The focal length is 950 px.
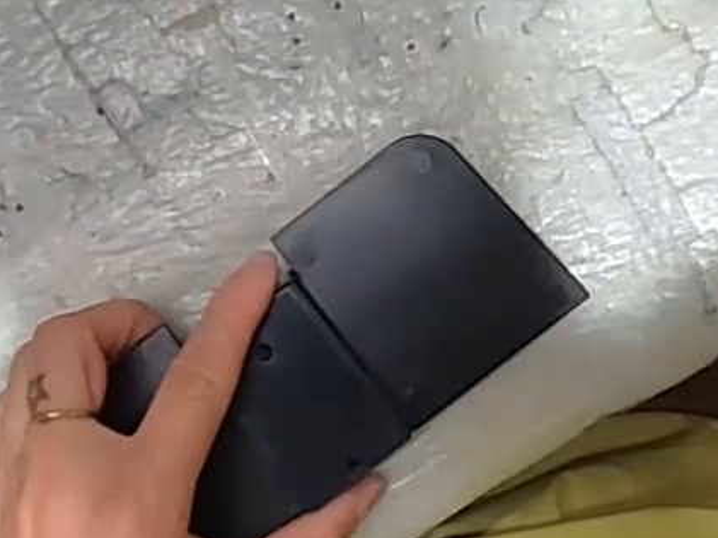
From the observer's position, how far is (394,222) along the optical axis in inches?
10.95

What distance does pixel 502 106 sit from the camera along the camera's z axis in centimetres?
30.0

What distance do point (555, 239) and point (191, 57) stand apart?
12.9 cm

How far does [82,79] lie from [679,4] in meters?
0.189

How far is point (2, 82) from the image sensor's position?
0.977ft

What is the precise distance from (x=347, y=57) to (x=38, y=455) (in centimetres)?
15.0

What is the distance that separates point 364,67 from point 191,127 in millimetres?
58

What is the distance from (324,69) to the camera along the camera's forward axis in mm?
301

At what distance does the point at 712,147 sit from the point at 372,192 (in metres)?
0.108

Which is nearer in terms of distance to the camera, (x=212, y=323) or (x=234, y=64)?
(x=212, y=323)

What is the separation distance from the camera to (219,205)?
30.1cm

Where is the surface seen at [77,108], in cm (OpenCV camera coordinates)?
(-8.9, -5.1, 29.9)

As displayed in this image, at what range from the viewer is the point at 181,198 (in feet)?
0.987

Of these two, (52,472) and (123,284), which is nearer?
(52,472)

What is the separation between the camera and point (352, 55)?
11.83 inches

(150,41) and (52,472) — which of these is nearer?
(52,472)

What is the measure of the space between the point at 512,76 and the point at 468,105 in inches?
0.66

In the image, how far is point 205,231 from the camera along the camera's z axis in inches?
11.88

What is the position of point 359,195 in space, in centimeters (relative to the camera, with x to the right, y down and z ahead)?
(0.0, -2.1, 27.7)

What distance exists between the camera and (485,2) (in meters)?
0.299

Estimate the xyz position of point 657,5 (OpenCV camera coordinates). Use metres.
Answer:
(0.093, -0.082, 0.298)
